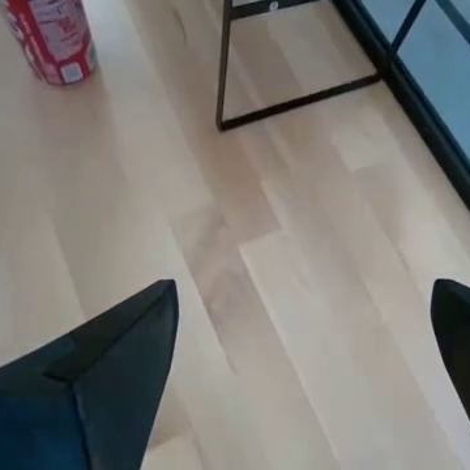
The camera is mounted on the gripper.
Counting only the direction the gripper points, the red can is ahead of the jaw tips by 0.29 m.
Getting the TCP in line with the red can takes 0.19 m to the left and 0.10 m up.
